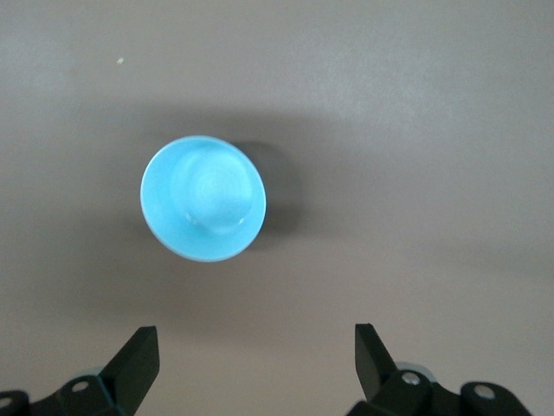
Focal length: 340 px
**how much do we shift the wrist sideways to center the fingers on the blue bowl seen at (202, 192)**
Maybe 0.069 m to the left.

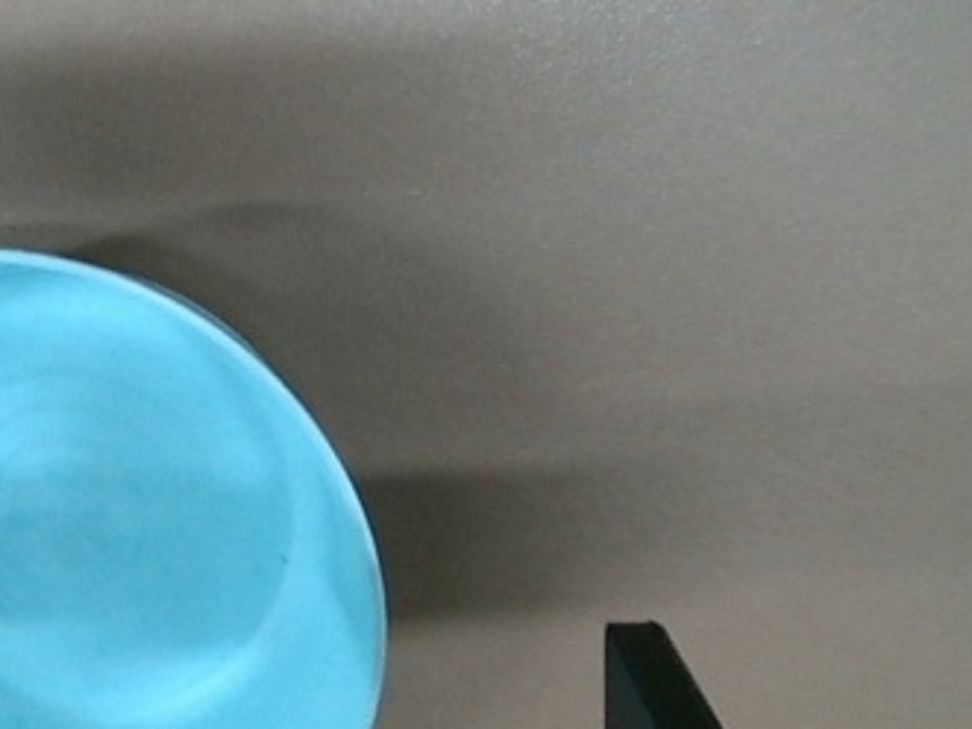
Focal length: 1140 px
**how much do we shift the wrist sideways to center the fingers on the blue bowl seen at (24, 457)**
Maybe 0.052 m to the left.

